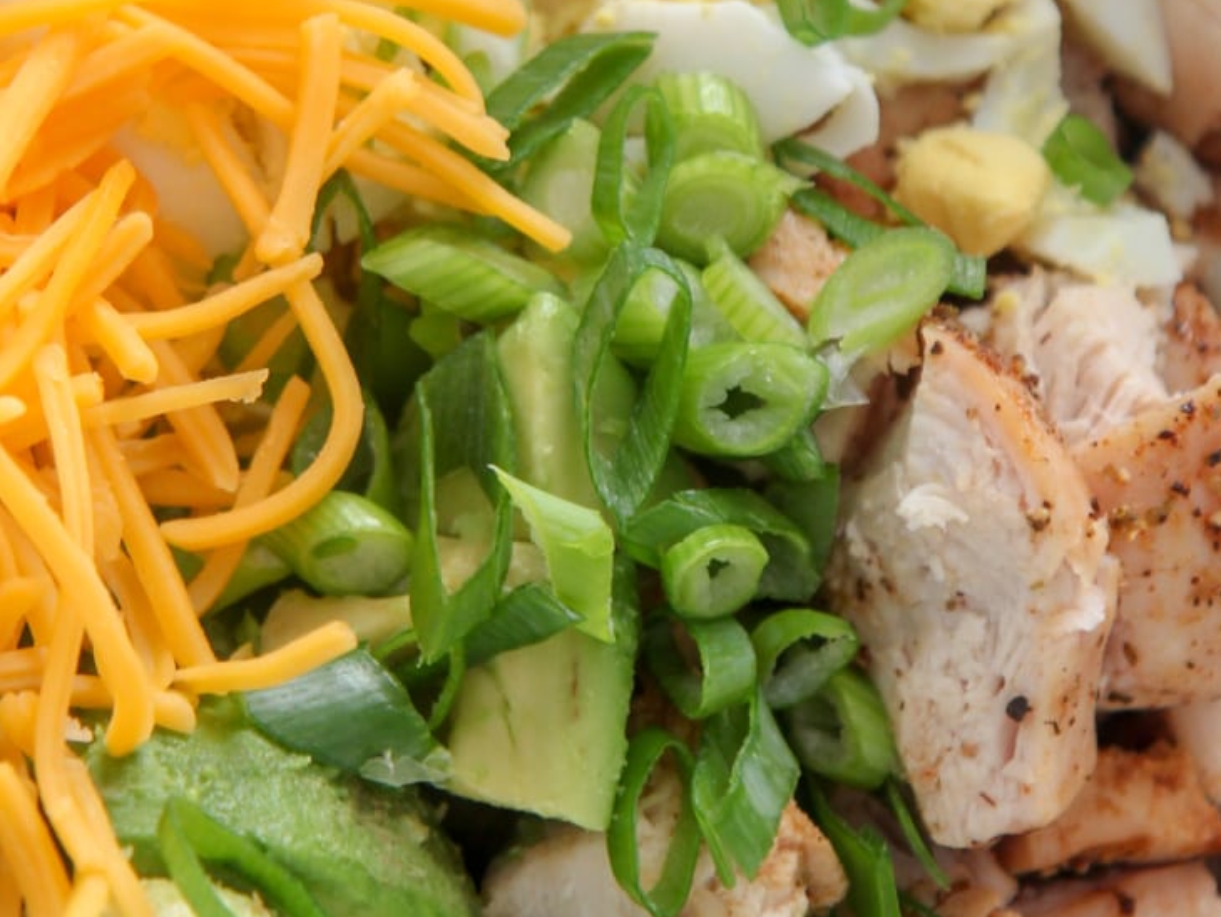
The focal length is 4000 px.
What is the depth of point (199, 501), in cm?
39.3
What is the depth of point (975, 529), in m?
0.40
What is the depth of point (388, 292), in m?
0.41
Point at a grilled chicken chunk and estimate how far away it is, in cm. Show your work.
Pixel: (980, 598)
Opposite edges: (944, 320), (1004, 832)
Apparent size = sqrt((1004 - 944)^2 + (832 - 320)^2) = 516 px
Physical size ≈ 5.2 cm
Distance from the camera = focal length * physical size / apparent size = 4000 * 5.2 / 516 = 40.3 cm
